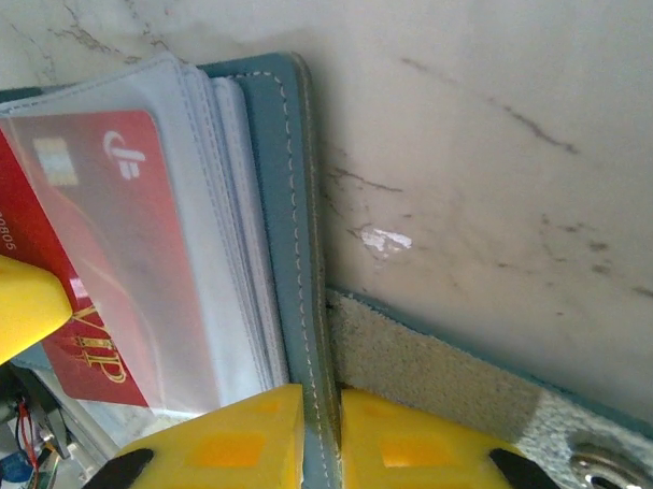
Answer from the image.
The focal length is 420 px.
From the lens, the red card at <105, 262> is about 10.6 centimetres away.
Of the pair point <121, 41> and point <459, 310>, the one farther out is point <121, 41>.
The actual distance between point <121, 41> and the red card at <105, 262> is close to 5.4 centimetres.
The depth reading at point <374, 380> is 8.3 centimetres.
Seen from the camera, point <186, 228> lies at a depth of 9.0 centimetres.
